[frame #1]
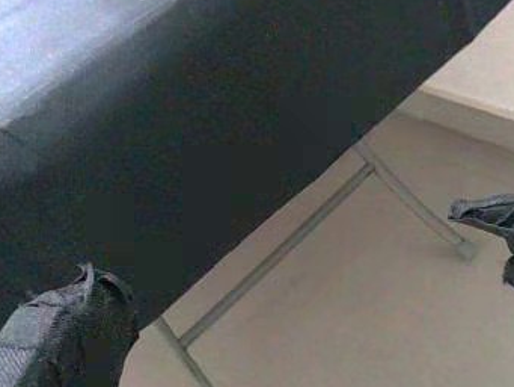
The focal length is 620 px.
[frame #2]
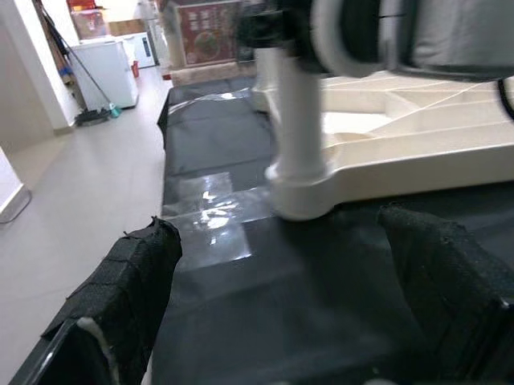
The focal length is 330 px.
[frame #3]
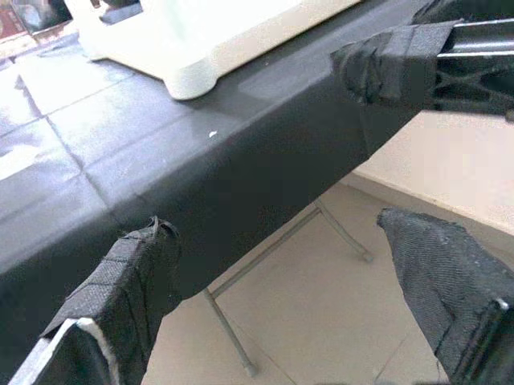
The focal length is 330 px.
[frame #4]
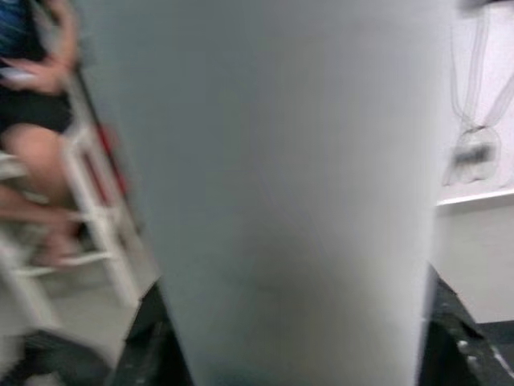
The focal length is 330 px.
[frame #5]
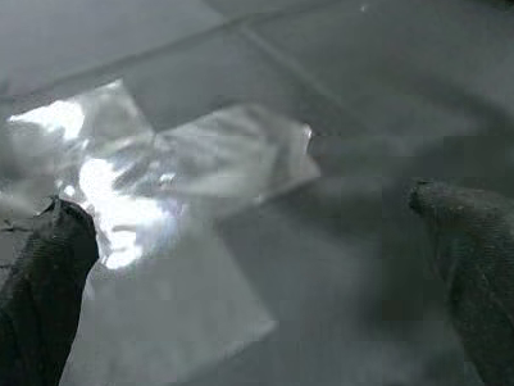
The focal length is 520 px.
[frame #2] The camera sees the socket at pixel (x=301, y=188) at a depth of 25.3 centimetres.
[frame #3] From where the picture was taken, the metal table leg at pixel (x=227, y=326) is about 82.3 centimetres away.
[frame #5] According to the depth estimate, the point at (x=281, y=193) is 19.2 centimetres from the camera.
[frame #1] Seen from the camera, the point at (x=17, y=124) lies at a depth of 24.4 centimetres.
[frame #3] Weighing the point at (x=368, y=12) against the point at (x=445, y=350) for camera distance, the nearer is the point at (x=445, y=350).
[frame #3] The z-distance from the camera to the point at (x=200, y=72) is 34.3 centimetres.
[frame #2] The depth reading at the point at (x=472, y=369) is 6.4 centimetres.
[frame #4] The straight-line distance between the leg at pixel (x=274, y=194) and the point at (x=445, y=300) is 4.8 centimetres.
